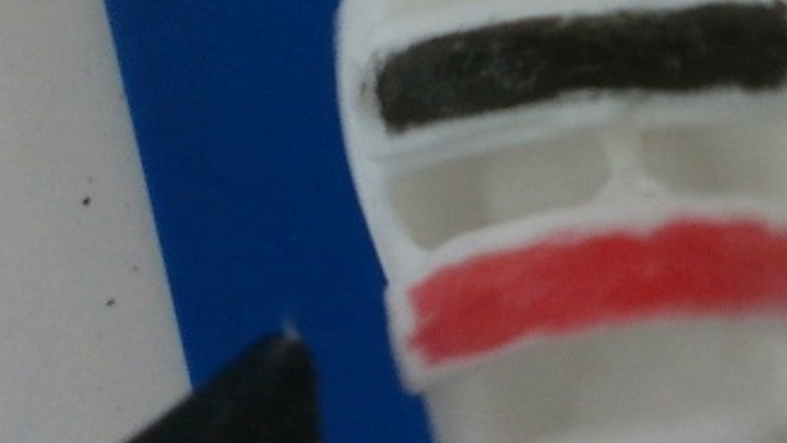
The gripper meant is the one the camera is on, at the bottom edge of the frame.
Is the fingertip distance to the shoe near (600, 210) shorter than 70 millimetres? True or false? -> true
